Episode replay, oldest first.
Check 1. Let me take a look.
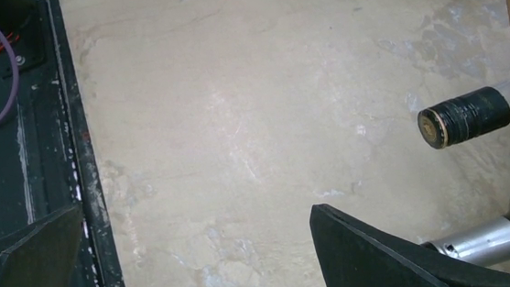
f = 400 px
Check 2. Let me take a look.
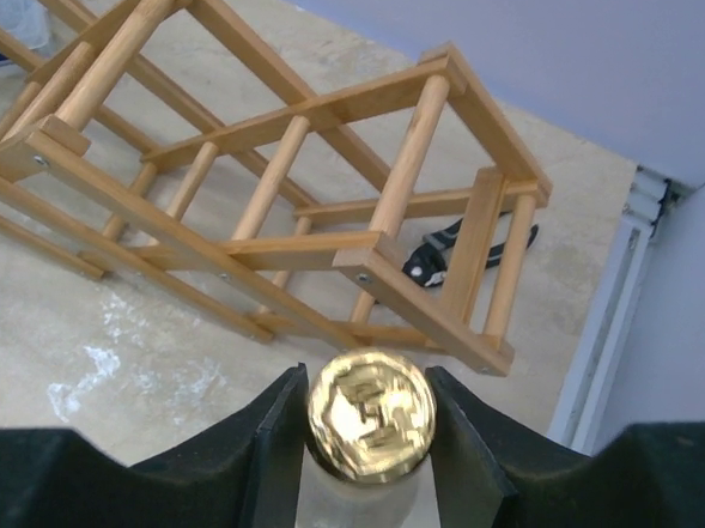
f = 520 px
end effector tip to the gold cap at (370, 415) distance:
0.03m
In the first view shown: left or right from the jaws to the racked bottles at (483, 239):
Right
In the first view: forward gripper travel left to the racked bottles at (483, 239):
0.06m
